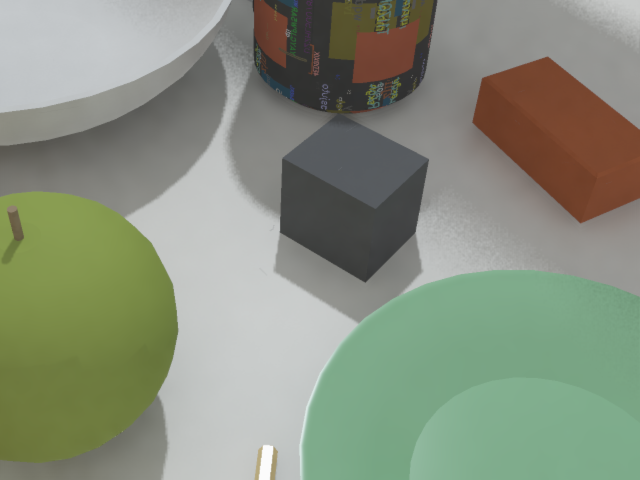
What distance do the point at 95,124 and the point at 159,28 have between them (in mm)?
90

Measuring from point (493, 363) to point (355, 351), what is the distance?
0.048m

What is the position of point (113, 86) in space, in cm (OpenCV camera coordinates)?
(-7.3, -5.4, 32.5)

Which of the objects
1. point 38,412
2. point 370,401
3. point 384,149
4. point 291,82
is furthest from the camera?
point 291,82

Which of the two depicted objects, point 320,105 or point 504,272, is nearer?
point 504,272

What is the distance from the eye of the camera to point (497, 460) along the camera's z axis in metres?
0.276

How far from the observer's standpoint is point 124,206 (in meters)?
0.350

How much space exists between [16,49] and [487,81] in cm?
20.8

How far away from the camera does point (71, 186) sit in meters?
0.356

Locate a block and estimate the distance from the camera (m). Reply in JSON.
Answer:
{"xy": [562, 137], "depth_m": 0.353}

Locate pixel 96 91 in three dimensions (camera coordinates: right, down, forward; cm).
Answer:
(-7.8, -5.2, 32.2)

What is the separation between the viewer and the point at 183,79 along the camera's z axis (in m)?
0.408

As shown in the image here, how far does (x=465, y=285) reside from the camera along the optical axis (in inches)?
12.00

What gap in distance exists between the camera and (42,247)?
0.236 meters

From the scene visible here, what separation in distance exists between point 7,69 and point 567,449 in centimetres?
27.9

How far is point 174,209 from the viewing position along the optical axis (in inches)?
13.78

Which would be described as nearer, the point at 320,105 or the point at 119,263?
the point at 119,263

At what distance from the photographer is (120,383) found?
24.0 cm
